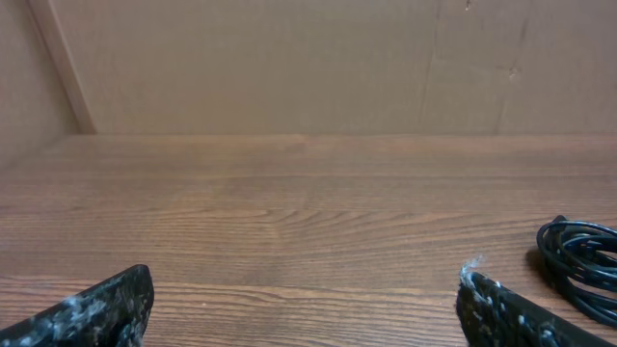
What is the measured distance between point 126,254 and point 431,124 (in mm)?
539

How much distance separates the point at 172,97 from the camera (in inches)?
24.28

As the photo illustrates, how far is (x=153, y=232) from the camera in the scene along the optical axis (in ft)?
1.24

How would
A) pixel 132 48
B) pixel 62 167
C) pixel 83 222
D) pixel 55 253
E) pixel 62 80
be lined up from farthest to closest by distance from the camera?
pixel 62 80 → pixel 132 48 → pixel 62 167 → pixel 83 222 → pixel 55 253

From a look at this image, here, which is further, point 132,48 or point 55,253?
point 132,48

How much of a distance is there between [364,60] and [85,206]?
495 millimetres

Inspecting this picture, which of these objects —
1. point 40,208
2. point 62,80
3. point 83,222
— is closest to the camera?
point 83,222

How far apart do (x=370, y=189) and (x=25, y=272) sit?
1.359 ft

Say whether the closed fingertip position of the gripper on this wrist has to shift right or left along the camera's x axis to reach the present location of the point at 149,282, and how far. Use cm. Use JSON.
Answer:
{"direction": "left", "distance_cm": 4.8}

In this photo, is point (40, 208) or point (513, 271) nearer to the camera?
point (513, 271)

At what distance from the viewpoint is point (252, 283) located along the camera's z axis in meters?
0.31

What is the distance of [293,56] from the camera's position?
0.56 meters

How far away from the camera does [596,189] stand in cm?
42.5

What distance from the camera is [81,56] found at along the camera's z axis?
59.2 centimetres

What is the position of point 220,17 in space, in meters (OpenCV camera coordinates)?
(-0.154, -0.271, 0.539)

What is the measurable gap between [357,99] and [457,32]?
198 millimetres

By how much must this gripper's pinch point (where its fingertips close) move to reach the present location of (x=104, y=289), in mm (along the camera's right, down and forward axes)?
(-48, -6, -21)

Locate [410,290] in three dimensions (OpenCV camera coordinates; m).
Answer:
(0.095, 0.109, 0.292)

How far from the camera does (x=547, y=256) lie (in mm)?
286

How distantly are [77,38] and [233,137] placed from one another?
0.34 m

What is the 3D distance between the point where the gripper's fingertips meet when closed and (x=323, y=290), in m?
0.21

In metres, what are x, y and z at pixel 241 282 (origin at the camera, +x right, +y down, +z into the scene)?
(-0.067, 0.107, 0.308)

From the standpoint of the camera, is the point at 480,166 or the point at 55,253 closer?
the point at 55,253

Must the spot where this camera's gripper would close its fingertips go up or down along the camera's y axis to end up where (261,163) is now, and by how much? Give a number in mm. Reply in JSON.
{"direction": "up", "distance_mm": 52}

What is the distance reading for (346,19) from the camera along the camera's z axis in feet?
1.72

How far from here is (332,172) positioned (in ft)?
1.62

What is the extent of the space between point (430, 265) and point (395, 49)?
0.38 m
